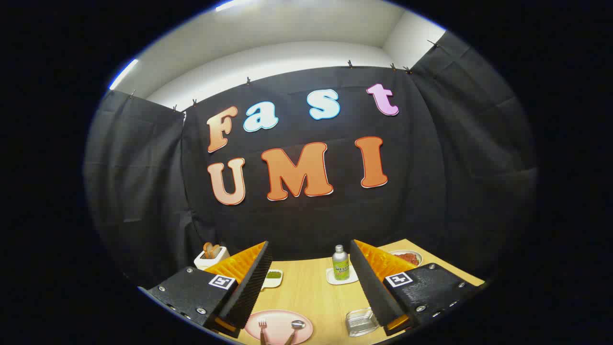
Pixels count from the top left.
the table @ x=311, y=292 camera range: 418 mm.
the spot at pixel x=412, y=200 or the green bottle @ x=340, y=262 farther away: The spot at pixel x=412, y=200.
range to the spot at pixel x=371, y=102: 766 mm.
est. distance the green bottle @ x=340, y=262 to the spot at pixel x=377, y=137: 703 mm.
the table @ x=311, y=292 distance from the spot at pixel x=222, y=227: 687 mm.
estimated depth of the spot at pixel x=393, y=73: 761 mm.
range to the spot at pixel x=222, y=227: 818 mm.
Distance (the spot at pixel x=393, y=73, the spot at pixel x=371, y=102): 456 mm.
